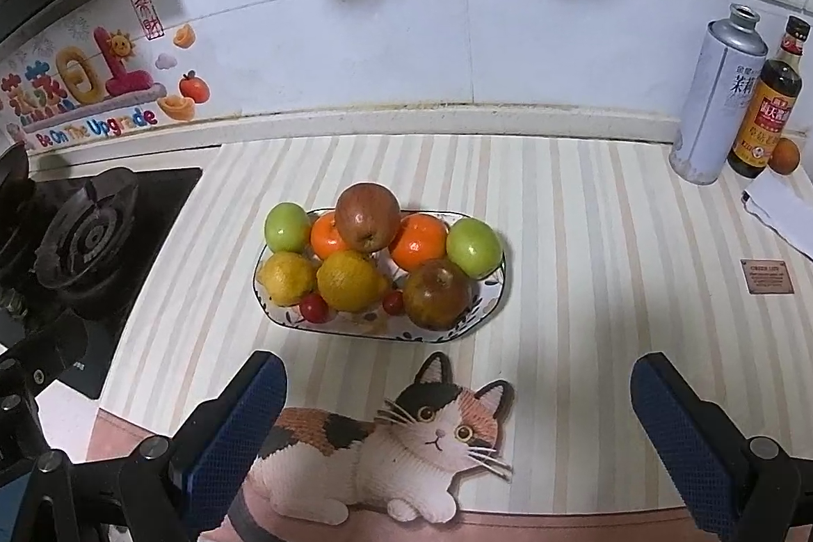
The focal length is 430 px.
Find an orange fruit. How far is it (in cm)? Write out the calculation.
Position in the image: (423, 236)
Opposite edges: (389, 252), (446, 227)
Apparent span = √((446 - 389)² + (252 - 227)²) = 62 px
True span ≈ 6.4 cm
Distance from the camera = focal length · true span / apparent span = 430 · 6.4 / 62 = 44.4 cm
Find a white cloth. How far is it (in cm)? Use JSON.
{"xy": [770, 199], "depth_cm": 47.7}
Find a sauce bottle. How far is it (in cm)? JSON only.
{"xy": [778, 86], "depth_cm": 41.2}
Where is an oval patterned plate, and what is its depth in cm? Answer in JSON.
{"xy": [376, 325], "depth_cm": 42.5}
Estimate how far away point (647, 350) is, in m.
0.40
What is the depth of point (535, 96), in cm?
56.5
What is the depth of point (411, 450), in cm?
35.5
